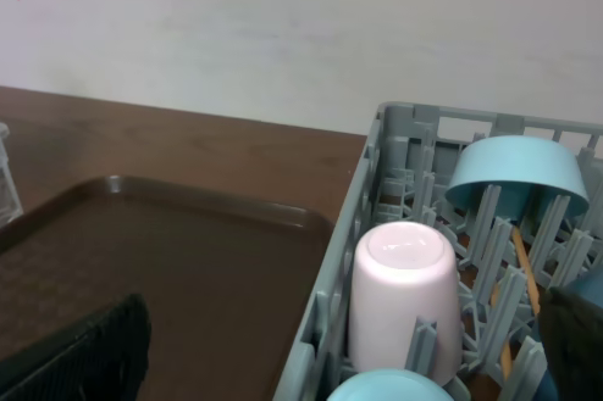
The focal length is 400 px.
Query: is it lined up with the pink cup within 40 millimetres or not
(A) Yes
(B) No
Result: B
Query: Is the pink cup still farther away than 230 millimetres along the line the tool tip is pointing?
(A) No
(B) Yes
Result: A
